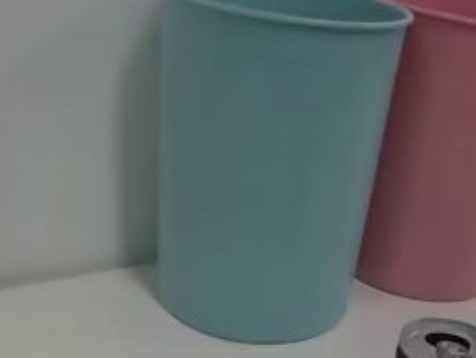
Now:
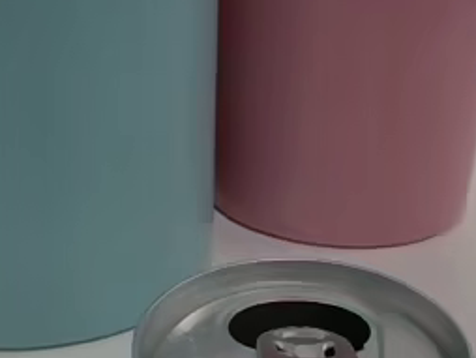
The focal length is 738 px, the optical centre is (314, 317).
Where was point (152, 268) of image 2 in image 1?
[329, 306]
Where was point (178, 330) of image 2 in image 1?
[410, 336]
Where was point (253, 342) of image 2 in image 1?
[435, 344]
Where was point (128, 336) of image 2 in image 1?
[312, 341]
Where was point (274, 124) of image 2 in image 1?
[392, 226]
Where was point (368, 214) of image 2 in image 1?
[440, 281]
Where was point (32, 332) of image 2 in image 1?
[267, 335]
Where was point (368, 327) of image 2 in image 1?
[470, 343]
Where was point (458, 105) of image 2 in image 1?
out of view
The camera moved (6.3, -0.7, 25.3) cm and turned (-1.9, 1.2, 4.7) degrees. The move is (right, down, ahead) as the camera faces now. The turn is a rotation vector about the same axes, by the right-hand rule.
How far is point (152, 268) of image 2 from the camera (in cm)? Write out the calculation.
In image 1: (329, 306)
Lens distortion: small
Without the rotation = (329, 306) rotated by (1.9, -1.2, -4.7) degrees = (312, 281)
Disparity in x = 312 − 152 = 160 px
Pixels from centre = 312 − 314 = -2 px
Depth = (focal length × move right − pixels from centre × move ahead) / disparity = (738 × 6.3 − (-2) × 25.3) / 160 = (4649.4 − (-50.6)) / 160 = 4700 / 160 = 29.4 cm
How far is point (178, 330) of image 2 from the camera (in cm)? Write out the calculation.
In image 1: (410, 336)
Lens distortion: small
Without the rotation = (410, 336) rotated by (1.9, -1.2, -4.7) degrees = (395, 304)
Disparity in x = 395 − 178 = 217 px
Pixels from centre = 395 − 314 = 81 px
Depth = (focal length × move right − pixels from centre × move ahead) / disparity = (738 × 6.3 − 81 × 25.3) / 217 = (4649.4 − 2049.3) / 217 = 2600.1 / 217 = 12.0 cm
